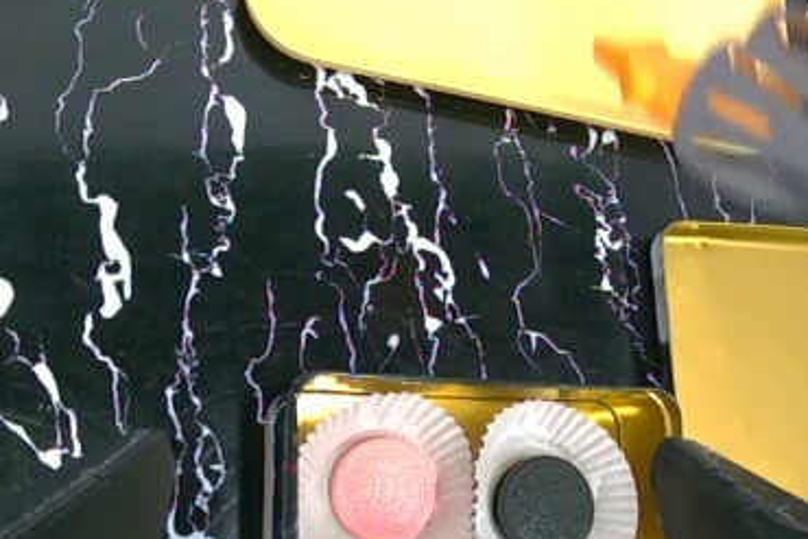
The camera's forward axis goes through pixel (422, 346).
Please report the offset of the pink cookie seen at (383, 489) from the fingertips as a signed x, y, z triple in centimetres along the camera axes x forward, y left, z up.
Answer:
(20.8, 1.5, -4.1)
